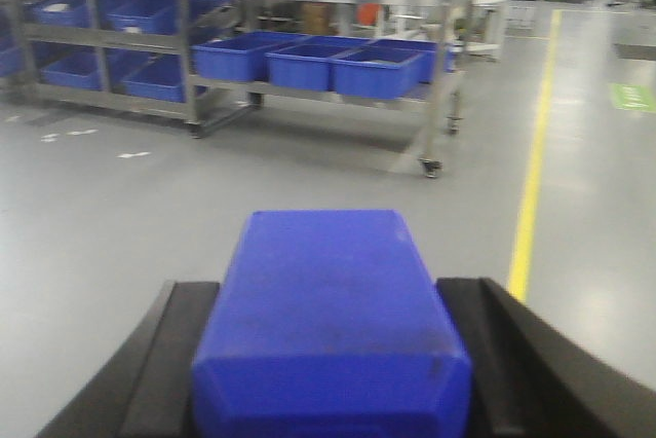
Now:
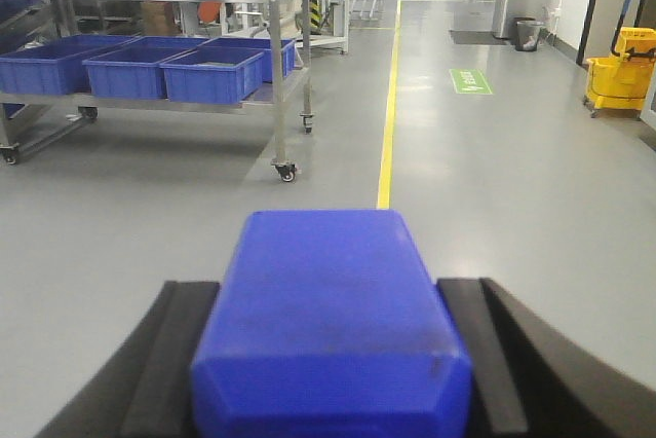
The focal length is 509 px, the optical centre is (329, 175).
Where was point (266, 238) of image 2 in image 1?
moved
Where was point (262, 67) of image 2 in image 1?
[420, 67]
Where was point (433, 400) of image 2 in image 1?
moved
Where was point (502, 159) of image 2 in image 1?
out of view
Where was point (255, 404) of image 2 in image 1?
moved
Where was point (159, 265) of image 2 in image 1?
hidden
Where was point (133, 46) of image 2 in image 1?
[306, 43]
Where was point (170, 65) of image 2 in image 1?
[340, 61]
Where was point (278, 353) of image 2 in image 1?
moved
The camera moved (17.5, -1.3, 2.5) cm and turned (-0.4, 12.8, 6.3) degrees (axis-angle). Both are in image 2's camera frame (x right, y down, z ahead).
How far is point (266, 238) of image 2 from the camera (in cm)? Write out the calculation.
Same point in image 1: it moved, so can't triangulate
Depth by eye ≈ 13.0 cm
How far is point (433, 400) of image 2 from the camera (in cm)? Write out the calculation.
Same point in image 1: it moved, so can't triangulate
Depth by eye ≈ 8.4 cm
